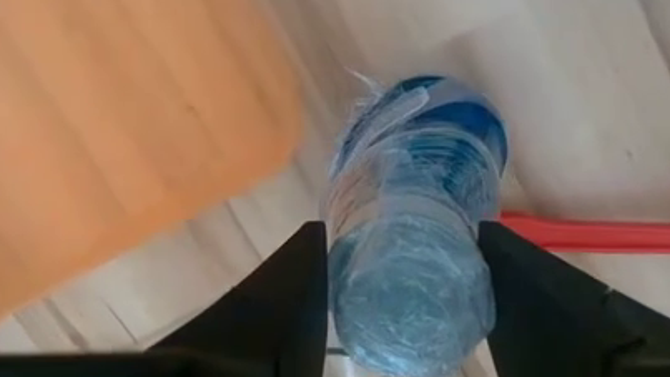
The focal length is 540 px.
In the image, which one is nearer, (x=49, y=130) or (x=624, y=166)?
(x=624, y=166)

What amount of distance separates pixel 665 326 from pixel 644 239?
0.621 feet

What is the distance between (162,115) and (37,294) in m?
0.122

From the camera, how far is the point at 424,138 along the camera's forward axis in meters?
0.133

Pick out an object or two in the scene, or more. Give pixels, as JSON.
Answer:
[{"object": "small clear bottle", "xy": [413, 228]}]

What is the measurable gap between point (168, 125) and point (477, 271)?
197 millimetres

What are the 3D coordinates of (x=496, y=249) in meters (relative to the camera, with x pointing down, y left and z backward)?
(0.010, -0.027, -0.090)

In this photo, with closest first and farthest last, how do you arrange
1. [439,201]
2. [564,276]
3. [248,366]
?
[248,366], [564,276], [439,201]

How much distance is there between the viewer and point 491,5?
0.225 meters

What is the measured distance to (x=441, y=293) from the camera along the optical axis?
0.091 metres

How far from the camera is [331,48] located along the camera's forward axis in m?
0.237

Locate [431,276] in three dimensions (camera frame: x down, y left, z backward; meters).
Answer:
(0.015, -0.016, -0.091)

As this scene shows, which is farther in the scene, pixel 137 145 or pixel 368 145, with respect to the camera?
pixel 137 145

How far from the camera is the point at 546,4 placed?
8.76 inches

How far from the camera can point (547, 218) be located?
0.819ft

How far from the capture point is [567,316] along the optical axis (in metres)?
0.067

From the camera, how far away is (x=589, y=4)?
220mm

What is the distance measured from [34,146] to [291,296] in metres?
0.239
